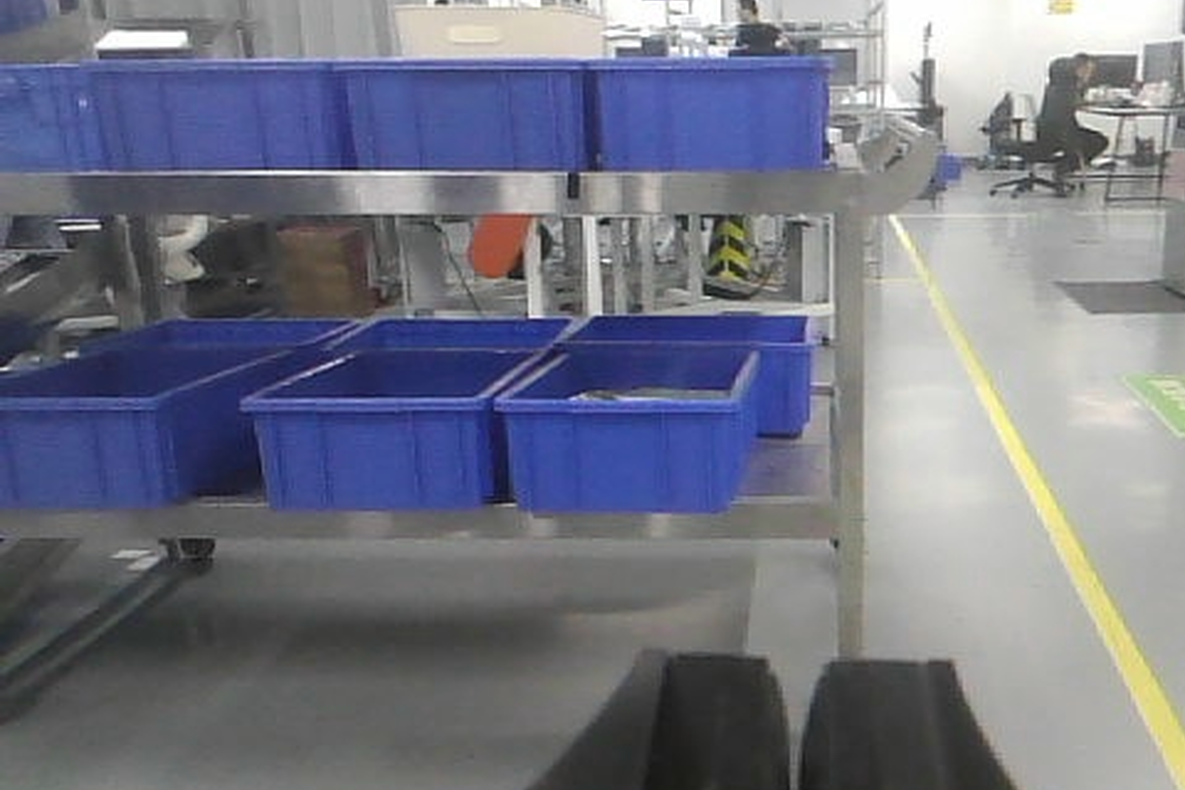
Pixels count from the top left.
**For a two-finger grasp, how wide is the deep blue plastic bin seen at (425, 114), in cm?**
14.9 centimeters

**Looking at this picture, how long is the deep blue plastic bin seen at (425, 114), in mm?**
341 millimeters

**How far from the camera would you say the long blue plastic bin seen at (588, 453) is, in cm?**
172.6 centimeters

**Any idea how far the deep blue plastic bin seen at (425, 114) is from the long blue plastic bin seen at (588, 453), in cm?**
54.2 centimeters

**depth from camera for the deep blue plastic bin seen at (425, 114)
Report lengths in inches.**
69.3 inches

